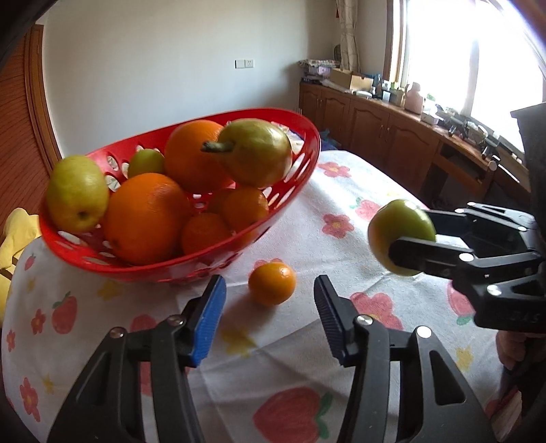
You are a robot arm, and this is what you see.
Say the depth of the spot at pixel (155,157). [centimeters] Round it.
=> The spot at pixel (155,157) lies at roughly 19 centimeters from the camera.
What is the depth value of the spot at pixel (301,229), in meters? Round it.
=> Seen from the camera, the spot at pixel (301,229) lies at a depth of 0.22 meters.
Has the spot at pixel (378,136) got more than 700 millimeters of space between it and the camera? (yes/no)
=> Yes.
